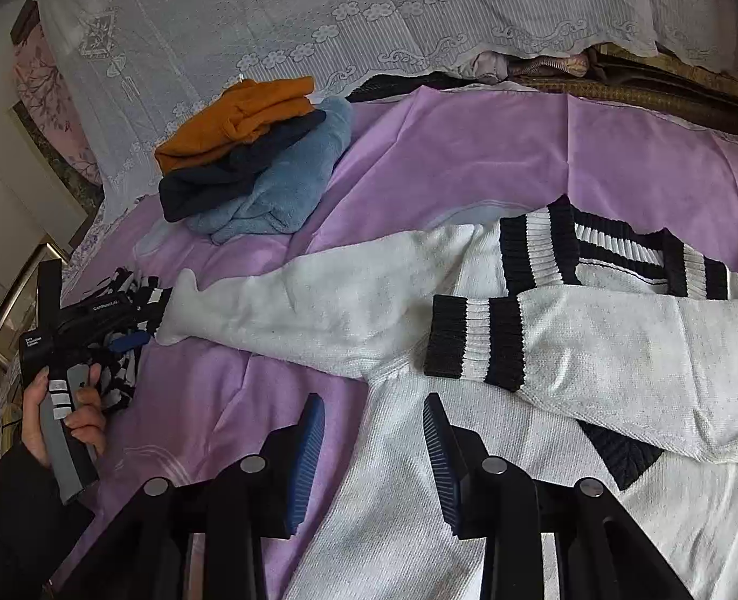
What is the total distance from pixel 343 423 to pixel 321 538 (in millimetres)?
80

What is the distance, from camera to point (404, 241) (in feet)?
0.980

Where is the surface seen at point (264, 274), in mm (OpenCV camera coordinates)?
(-107, -27, 331)

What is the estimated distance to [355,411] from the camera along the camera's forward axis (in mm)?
218

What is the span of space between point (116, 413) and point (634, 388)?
1.576 feet

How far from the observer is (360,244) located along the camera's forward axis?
0.314 meters

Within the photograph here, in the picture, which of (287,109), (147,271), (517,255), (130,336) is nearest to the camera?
(517,255)

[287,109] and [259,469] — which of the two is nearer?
[259,469]

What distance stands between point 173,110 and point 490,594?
0.924 m

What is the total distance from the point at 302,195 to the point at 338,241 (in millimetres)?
77

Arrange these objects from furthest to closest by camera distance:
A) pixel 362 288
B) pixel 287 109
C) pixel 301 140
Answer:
pixel 301 140, pixel 287 109, pixel 362 288

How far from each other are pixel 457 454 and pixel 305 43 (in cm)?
70.9

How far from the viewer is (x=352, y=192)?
380 mm

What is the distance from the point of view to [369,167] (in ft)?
1.383

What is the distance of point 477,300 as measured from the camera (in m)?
0.222

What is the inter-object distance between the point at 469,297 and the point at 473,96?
39.0cm

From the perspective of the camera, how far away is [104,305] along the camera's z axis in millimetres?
234

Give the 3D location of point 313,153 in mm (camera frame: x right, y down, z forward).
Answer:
(-70, -185, 386)

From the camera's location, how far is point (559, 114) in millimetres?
355

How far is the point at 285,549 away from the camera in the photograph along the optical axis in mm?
161

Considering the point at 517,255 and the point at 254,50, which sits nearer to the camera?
the point at 517,255

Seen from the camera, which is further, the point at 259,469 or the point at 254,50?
the point at 254,50

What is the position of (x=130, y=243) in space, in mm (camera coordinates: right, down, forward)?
(-495, -125, 553)
